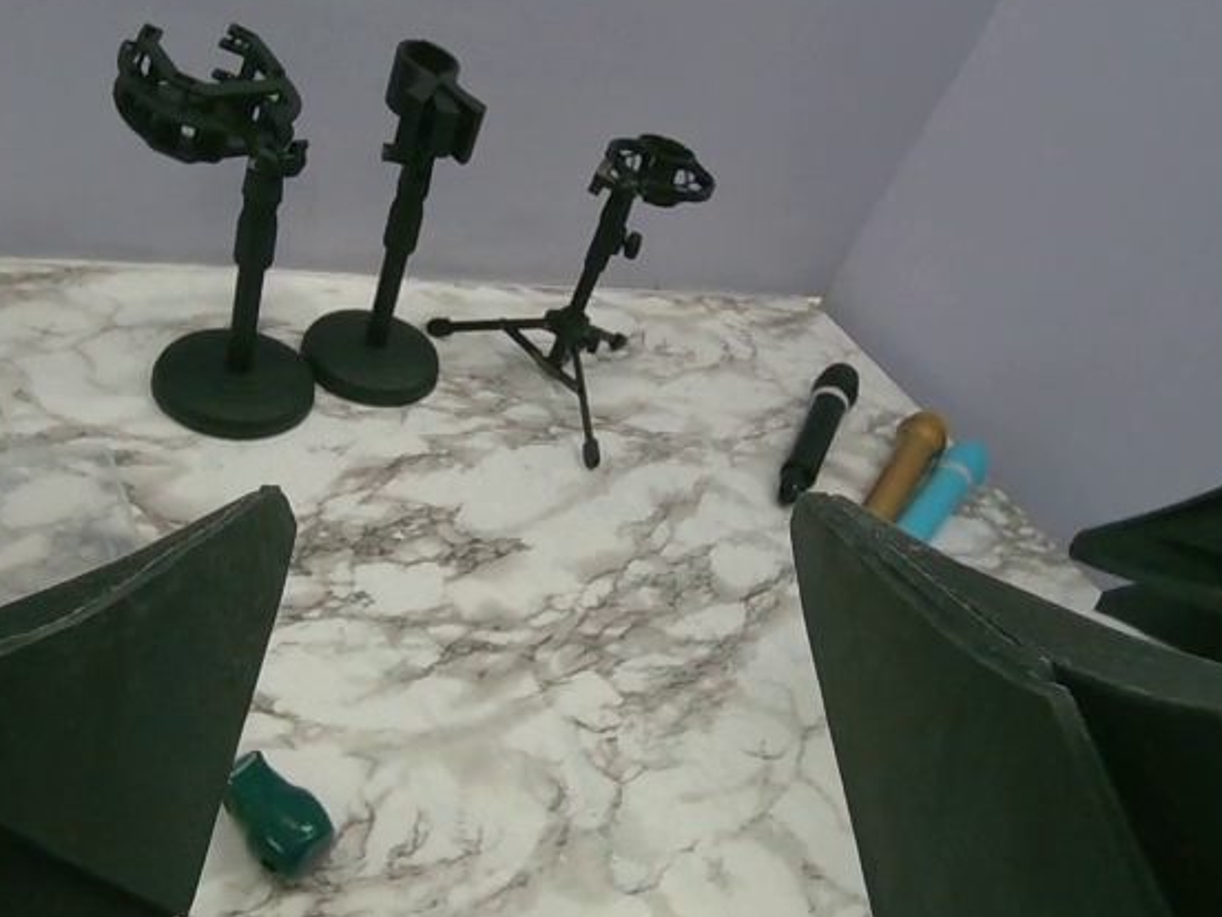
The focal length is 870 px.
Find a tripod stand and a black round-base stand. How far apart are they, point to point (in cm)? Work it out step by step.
Tripod stand: pixel (649, 169), depth ≈ 70.8 cm
Black round-base stand: pixel (397, 373), depth ≈ 67.9 cm
Difference across the image ≈ 26.1 cm
Depth difference = 70.8 − 67.9 = 2.9 cm
Straight-line distance = √(difference across the image² + depth difference²) = √(26.1² + 2.9²) = 26.3 cm
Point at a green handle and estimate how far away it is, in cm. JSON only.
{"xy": [280, 816], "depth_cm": 38.3}
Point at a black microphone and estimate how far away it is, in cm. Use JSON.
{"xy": [835, 386], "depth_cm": 86.1}
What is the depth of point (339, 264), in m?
0.790
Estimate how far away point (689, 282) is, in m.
1.003
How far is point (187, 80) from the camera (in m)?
0.494
